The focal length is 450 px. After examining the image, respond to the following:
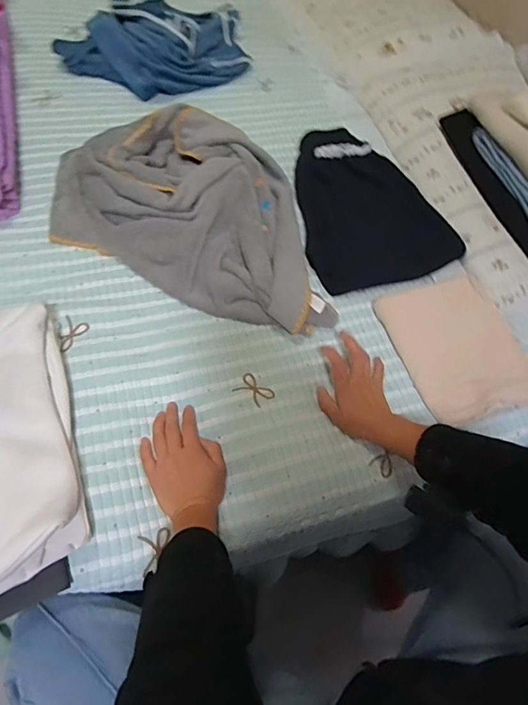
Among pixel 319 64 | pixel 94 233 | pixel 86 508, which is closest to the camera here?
pixel 86 508

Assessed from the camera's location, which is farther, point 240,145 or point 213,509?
point 240,145

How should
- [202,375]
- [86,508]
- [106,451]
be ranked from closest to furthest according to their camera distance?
[86,508] < [106,451] < [202,375]

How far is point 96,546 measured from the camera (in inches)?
20.64

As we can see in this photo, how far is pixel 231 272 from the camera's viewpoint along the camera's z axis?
0.747m

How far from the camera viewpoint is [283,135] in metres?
1.035

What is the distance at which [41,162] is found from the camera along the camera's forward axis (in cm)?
85.4

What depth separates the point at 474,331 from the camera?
71.9 cm

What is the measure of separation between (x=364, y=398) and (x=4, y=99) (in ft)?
2.791

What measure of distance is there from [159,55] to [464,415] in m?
1.000

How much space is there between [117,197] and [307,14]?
3.199 feet

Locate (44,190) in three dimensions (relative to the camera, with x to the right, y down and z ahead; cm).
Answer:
(-40.0, -29.4, 82.1)

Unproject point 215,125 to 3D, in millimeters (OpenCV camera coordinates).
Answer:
(-98, -460, 912)

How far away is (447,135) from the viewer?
0.947 metres

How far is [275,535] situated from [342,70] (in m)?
1.109

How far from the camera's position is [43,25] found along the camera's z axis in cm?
111.2

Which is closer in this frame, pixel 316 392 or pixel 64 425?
pixel 64 425

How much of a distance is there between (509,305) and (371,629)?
677 mm

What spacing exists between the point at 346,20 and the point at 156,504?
4.330 ft

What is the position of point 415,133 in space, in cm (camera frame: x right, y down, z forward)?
(33.2, -47.9, 98.7)

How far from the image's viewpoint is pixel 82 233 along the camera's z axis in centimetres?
75.2

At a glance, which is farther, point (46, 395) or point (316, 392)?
point (316, 392)

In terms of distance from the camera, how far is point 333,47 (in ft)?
3.887
